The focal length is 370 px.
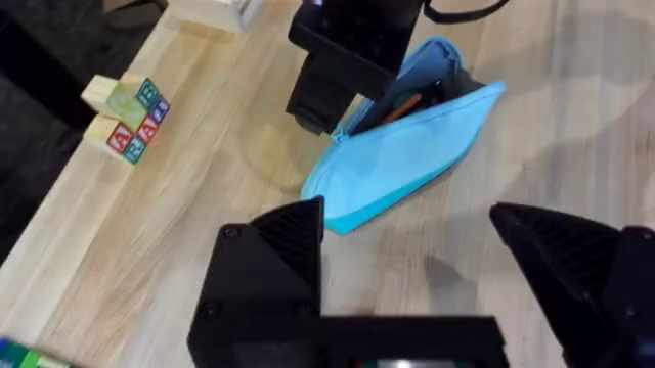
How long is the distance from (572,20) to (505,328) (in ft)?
1.355

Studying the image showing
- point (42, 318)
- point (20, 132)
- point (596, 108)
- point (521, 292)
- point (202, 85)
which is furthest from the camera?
point (20, 132)

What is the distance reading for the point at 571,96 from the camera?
446 millimetres

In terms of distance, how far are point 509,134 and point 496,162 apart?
4.1 cm

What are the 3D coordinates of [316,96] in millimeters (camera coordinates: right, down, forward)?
(-5, -63, 257)

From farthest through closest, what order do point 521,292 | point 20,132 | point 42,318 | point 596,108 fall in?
point 20,132, point 596,108, point 42,318, point 521,292

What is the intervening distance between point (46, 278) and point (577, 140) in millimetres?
613

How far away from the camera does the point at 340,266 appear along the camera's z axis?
0.387 m

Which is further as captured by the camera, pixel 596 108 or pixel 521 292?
pixel 596 108

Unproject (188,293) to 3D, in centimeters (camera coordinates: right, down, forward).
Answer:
(-14.2, 11.1, 39.0)

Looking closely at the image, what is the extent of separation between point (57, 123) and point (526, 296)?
170.8 centimetres

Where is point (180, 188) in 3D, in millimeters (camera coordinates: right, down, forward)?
(-171, 1, 444)

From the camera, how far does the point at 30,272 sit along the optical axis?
1.367ft

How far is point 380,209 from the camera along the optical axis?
392 mm

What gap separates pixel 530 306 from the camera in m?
0.354

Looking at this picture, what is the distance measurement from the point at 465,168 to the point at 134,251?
0.381 m

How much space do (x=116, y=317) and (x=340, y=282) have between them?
0.235 metres

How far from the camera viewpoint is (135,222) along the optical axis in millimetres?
431

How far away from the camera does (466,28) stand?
0.505m

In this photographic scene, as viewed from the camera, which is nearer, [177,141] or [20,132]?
[177,141]

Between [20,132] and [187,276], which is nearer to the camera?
[187,276]

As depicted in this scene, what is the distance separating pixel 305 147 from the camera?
453mm

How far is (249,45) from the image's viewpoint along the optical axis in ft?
1.750
